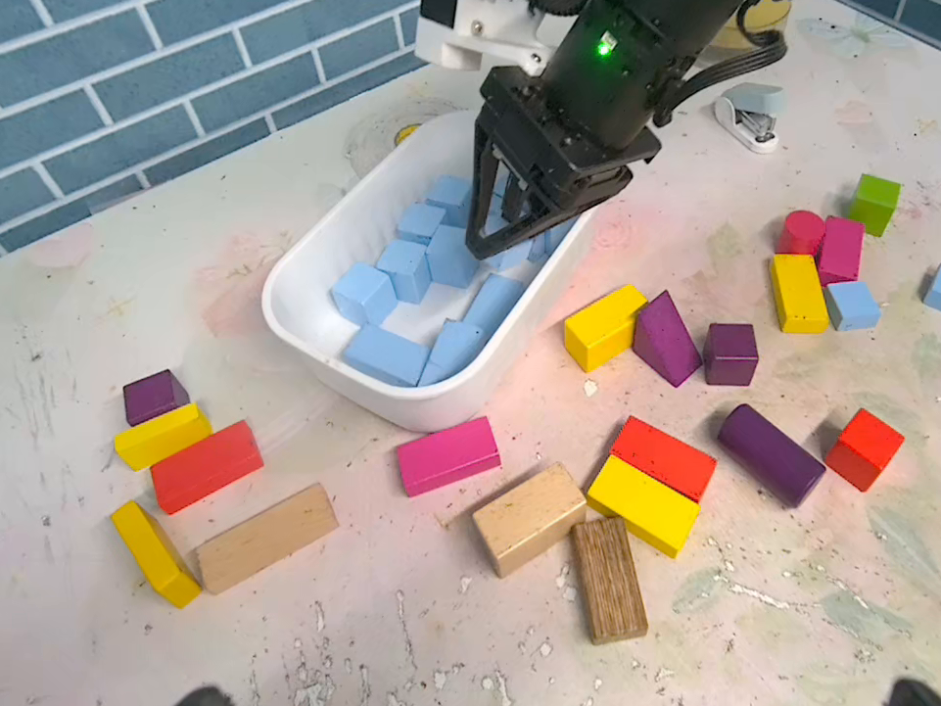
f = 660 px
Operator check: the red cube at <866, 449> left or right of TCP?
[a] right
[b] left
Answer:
a
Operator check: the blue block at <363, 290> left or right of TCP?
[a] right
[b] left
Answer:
b
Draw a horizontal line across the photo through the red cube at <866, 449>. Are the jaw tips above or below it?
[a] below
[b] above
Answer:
a
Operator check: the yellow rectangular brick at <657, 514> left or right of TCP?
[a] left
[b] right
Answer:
b
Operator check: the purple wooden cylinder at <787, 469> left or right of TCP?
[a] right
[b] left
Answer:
a
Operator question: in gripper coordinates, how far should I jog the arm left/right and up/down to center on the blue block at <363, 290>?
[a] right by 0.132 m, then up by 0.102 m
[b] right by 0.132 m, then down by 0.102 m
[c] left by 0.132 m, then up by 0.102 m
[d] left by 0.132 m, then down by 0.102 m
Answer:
d
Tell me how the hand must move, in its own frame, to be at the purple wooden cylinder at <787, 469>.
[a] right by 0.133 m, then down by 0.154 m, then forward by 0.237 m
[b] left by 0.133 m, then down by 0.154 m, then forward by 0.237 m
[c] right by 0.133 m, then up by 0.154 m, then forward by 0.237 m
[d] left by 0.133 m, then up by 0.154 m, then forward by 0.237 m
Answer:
a
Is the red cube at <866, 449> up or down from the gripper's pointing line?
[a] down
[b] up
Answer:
a
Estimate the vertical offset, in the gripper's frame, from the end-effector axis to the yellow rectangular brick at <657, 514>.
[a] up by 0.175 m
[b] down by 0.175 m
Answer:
b
